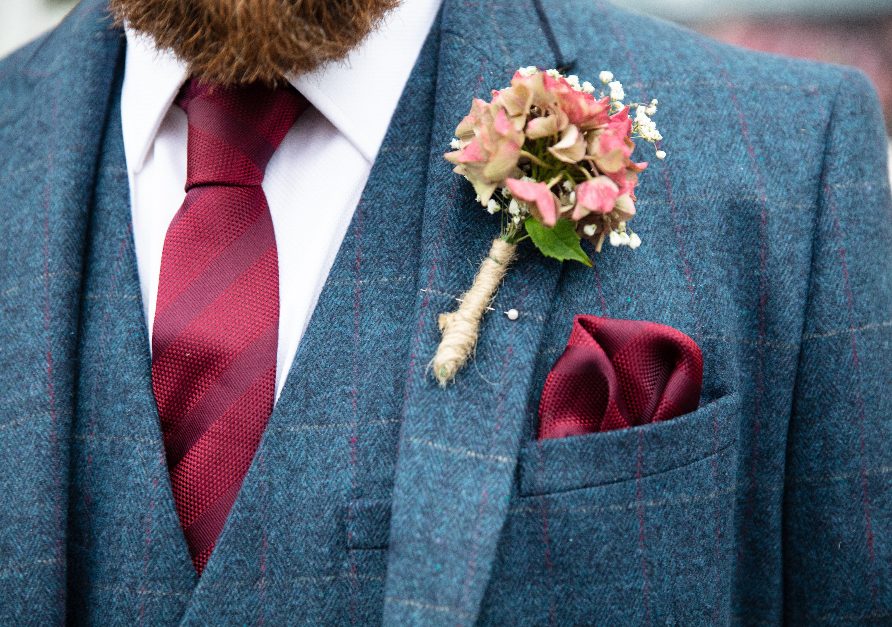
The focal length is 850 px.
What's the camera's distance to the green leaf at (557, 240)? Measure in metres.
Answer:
Looks like 0.338 m.
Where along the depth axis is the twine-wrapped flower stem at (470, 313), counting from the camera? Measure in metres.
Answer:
Somewhere near 0.341 m.
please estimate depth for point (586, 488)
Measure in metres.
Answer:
Around 0.339 m.
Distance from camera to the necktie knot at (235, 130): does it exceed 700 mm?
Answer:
no
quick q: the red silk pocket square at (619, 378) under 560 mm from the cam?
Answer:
yes
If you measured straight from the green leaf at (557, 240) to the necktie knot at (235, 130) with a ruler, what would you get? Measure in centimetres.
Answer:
16.7 cm or so.
